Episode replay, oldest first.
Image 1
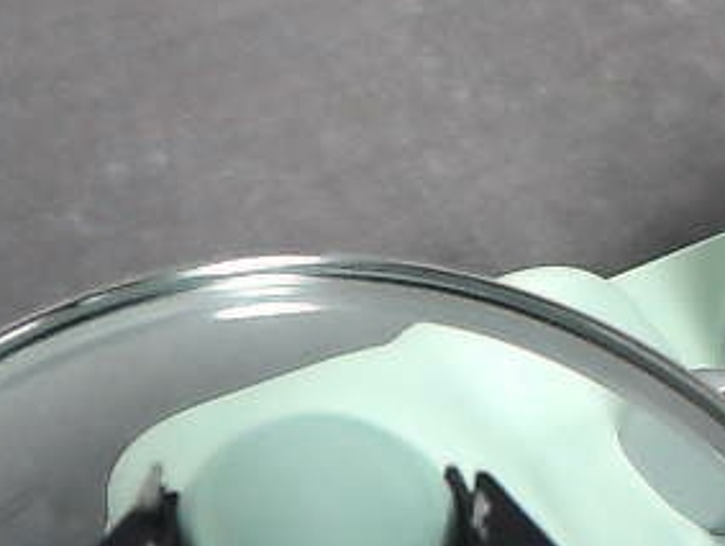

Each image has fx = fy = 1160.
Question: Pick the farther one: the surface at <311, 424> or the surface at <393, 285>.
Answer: the surface at <393, 285>

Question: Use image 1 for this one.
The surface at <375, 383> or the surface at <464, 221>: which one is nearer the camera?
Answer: the surface at <375, 383>

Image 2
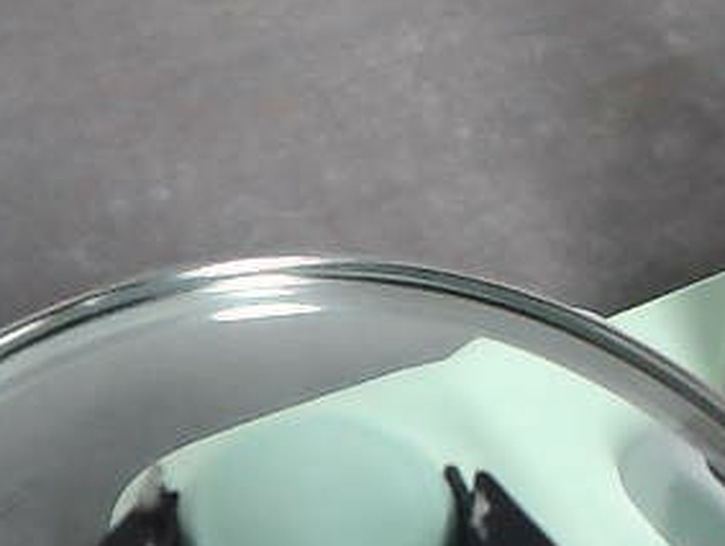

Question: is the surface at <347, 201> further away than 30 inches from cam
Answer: no

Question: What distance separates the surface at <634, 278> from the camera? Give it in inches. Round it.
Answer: 19 inches

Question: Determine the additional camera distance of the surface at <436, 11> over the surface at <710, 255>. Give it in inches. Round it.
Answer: 4 inches

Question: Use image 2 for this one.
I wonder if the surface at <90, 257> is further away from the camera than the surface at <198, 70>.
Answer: no

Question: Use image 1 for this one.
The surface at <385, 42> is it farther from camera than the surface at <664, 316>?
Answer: yes

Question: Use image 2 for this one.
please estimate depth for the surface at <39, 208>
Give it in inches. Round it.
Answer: 19 inches

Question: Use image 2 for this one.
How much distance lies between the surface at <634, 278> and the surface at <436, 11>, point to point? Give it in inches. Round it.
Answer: 7 inches

